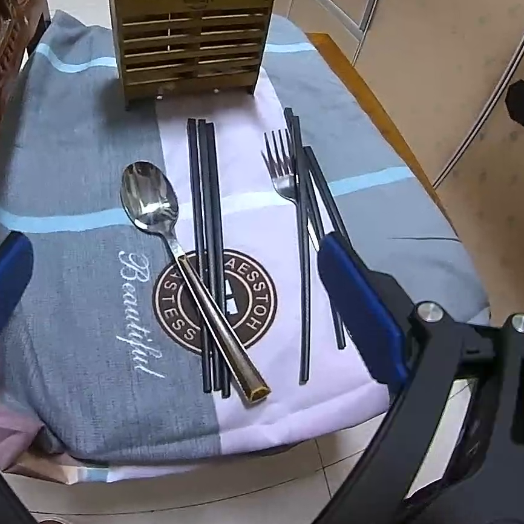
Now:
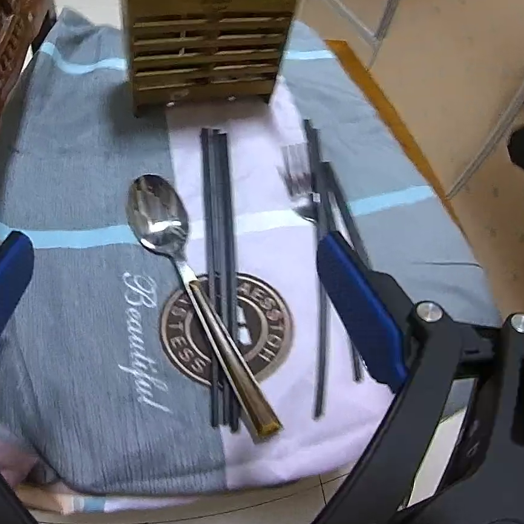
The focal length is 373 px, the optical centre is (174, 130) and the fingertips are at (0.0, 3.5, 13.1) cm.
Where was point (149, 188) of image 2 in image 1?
[140, 172]
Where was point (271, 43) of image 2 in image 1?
[252, 38]
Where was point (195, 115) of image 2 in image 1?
[182, 107]
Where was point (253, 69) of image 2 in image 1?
[235, 62]
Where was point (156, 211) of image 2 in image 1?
[147, 194]
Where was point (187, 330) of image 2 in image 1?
[179, 302]
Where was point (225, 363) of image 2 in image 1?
[216, 333]
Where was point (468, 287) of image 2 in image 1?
[449, 260]
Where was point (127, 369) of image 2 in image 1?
[125, 339]
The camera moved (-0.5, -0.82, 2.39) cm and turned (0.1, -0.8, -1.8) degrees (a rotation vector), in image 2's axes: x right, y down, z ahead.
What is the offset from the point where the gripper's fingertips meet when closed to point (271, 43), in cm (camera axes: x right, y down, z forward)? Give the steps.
Same point in image 1: (252, 38)
Lens distortion: too large to triangulate
Depth by eye ≈ 31.6 cm
Right of the camera ≈ 8.6 cm
Down from the camera ≈ -7.7 cm
From the fingertips = (right, down, depth) - fingertips = (8.6, -7.7, 31.6) - (0.0, 3.5, 13.1) = (8.6, -11.2, 18.5) cm
Would closing now pinch that exact spot? no
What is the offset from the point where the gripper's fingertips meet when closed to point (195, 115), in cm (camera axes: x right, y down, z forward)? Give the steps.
Same point in image 1: (182, 107)
Lens distortion: small
Without the rotation = (182, 107) rotated by (-0.1, 0.8, 1.8) degrees = (188, 108)
Disparity in x = 188 - 195 = -7 px, too small to triangulate
Depth by eye ≈ 34.9 cm
Right of the camera = (x - centre x) × depth / focal length = (195 - 174) × 34.9 / 373 = 2.0 cm
Down from the camera = (y - centre y) × depth / focal length = (115 - 130) × 34.9 / 373 = -1.4 cm
From the fingertips = (right, down, depth) - fingertips = (2.0, -1.4, 34.9) - (0.0, 3.5, 13.1) = (2.0, -4.9, 21.8) cm
Would closing now pinch that exact spot? no
